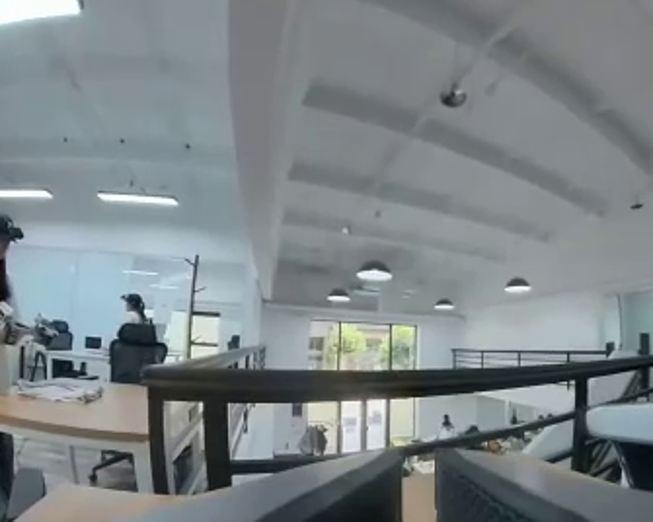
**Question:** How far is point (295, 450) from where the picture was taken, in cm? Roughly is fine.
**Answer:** It's roughly 734 cm from the lens.

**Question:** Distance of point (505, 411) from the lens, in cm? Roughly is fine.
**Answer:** Depth: 642 cm.

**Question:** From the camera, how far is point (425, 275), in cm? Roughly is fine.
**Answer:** Looks like 743 cm.

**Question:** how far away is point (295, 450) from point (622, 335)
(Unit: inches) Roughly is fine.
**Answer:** Around 349 in, point to point.

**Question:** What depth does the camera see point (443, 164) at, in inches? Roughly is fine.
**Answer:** 163 in from the camera.

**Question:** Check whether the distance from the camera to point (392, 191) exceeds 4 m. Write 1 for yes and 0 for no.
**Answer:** 1

